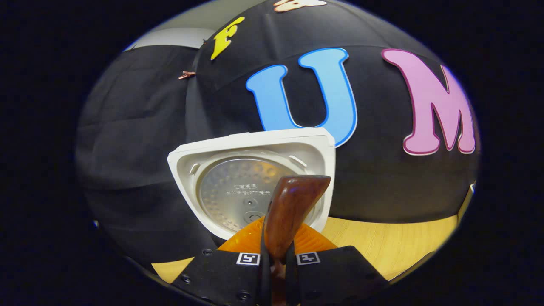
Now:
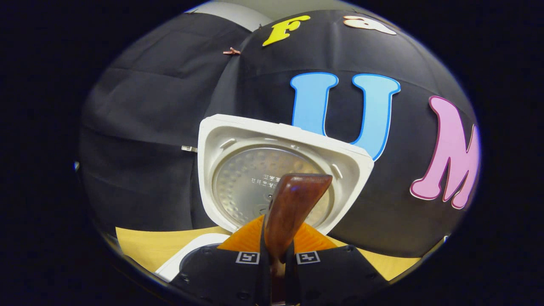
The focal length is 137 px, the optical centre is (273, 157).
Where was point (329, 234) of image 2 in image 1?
[345, 217]
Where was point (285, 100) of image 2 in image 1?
[248, 104]
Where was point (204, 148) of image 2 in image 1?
[179, 179]
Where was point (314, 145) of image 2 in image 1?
[265, 144]
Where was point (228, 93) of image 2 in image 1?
[198, 115]
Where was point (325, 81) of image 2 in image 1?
[275, 74]
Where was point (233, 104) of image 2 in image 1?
[206, 124]
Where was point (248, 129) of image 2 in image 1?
[203, 151]
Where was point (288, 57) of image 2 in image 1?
[235, 63]
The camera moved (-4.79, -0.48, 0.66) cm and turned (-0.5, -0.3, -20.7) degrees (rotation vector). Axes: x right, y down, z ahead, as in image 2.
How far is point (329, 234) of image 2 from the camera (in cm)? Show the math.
Same point in image 1: (345, 217)
Lens distortion: too large to triangulate
Depth by eye ≈ 42.7 cm
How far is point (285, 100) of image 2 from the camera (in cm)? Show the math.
Same point in image 1: (248, 104)
Lens distortion: too large to triangulate
Depth by eye ≈ 43.9 cm
